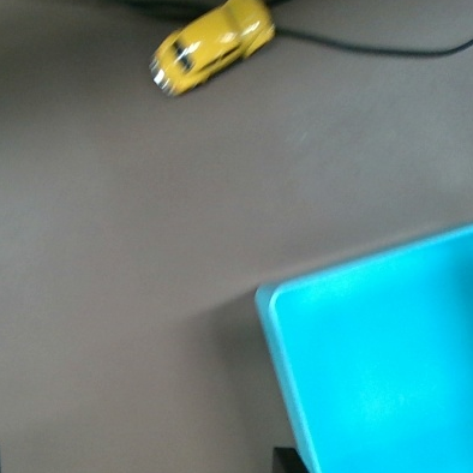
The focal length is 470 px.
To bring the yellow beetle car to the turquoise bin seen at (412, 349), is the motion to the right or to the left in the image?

right

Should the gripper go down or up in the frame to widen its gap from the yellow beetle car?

down

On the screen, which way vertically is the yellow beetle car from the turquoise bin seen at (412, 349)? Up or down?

up

